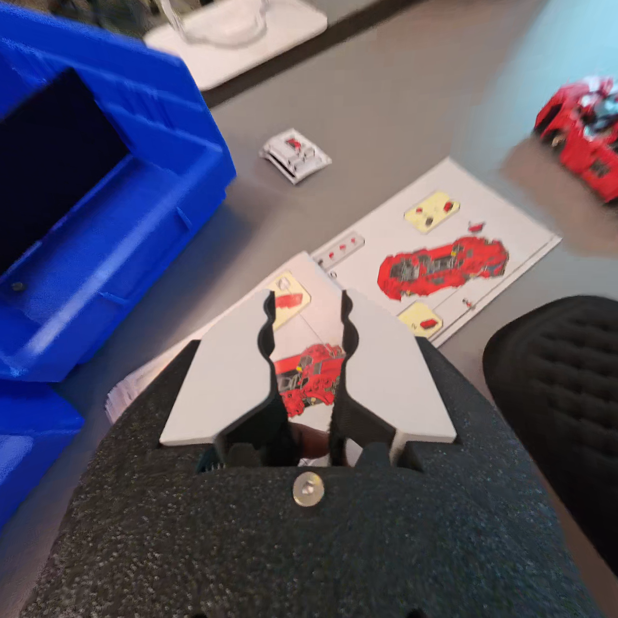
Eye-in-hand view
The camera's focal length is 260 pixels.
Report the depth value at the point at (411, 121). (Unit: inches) 11.3
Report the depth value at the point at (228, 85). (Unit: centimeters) 32.8
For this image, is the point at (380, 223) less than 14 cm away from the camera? no
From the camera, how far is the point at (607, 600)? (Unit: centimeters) 14.4
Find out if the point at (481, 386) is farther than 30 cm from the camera no
